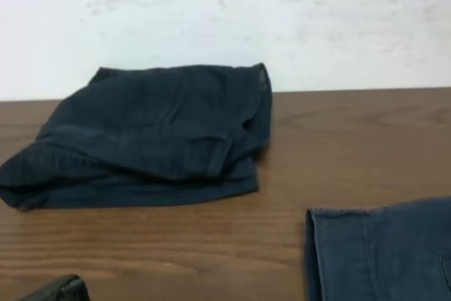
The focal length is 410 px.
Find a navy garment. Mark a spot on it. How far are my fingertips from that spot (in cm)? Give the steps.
Where the fingertips would meet: at (276, 295), depth ≈ 9.5 cm
Navy garment: at (150, 141), depth ≈ 38.0 cm
Ahead = object depth - fingertip depth = 38.0 - 9.5 = 28.5 cm
Right of the fingertips ≈ -12.1 cm
Down from the fingertips ≈ -4.5 cm
Total distance = √(ahead² + right² + down²) = √(28.5² + (-12.1)² + (-4.5)²) = 31.3 cm
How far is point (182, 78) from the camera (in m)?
0.52
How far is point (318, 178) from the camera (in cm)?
42.3
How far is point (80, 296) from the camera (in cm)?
9.2
